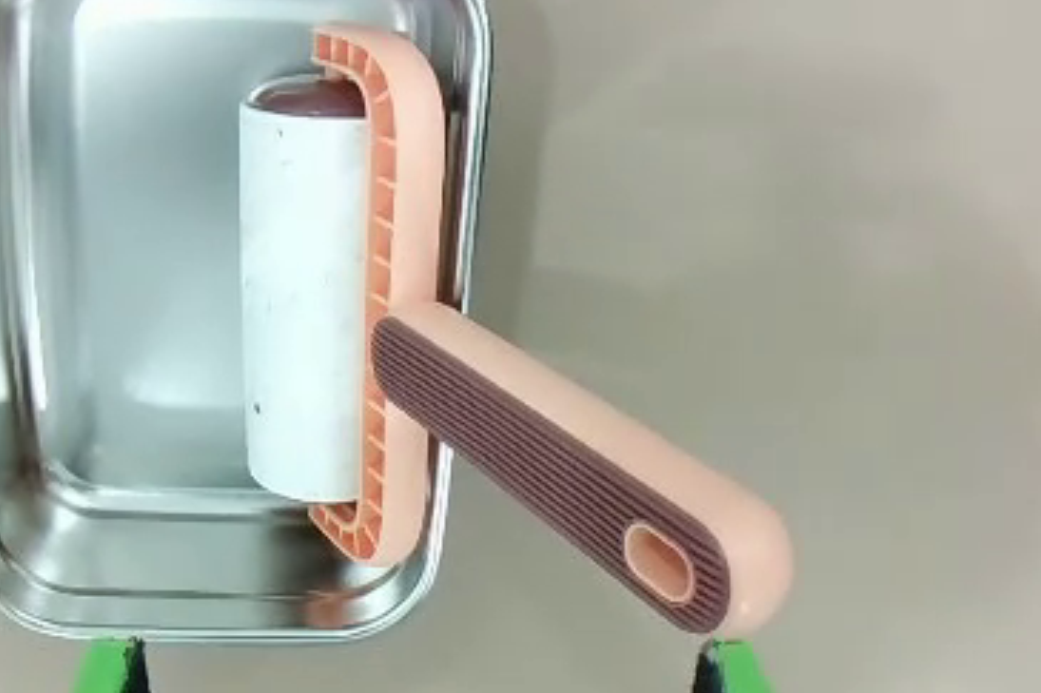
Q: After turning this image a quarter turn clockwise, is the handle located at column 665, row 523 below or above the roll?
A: below
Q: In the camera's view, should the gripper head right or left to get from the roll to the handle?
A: right
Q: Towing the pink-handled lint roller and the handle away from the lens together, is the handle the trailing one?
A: yes
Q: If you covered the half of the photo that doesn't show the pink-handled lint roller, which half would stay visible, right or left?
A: left
